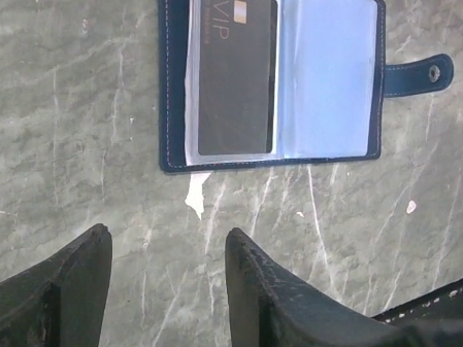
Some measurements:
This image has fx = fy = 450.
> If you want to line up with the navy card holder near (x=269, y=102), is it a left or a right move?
right
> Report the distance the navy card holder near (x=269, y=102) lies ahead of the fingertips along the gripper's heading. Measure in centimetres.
11.0
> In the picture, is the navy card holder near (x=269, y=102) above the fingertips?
yes
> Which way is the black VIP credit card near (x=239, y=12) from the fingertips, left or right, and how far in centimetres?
right: 3.3
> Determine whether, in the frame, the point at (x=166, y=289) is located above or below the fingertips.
below
